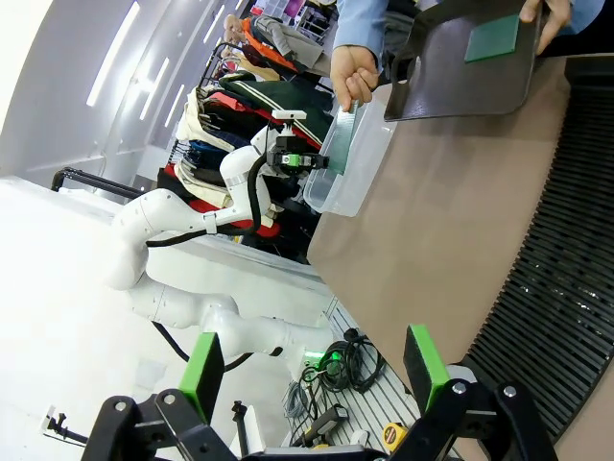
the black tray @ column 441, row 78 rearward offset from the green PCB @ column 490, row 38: 0.128 meters
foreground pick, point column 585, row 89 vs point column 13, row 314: point column 585, row 89
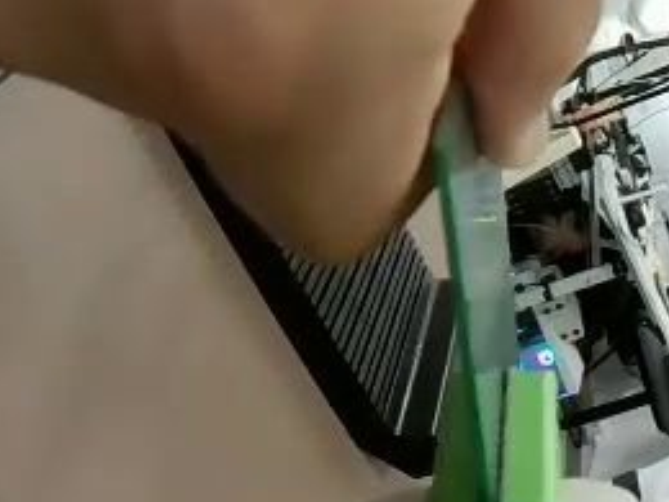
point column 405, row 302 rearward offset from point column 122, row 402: 0.242 meters
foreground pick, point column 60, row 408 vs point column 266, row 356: point column 60, row 408
